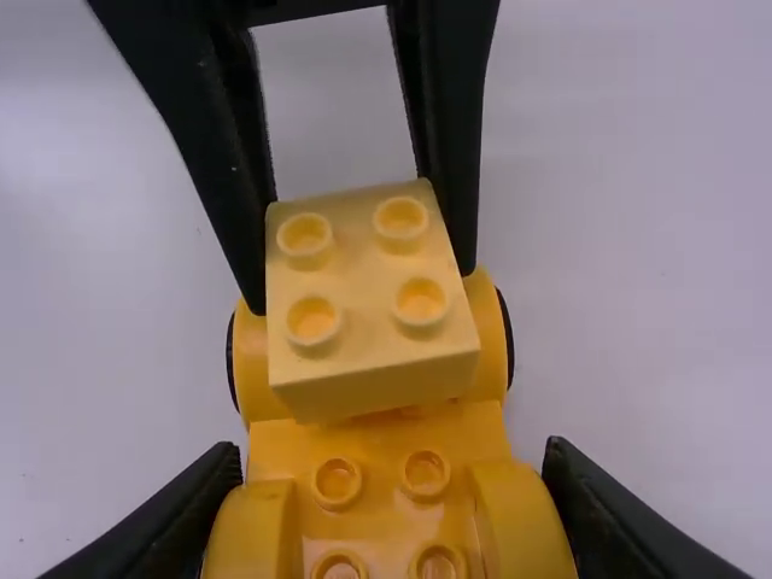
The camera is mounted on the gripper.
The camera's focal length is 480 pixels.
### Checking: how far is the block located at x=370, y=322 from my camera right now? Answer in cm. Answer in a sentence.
I'd say 7.8 centimetres.

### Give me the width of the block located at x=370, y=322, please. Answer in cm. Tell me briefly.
Roughly 3.3 centimetres.

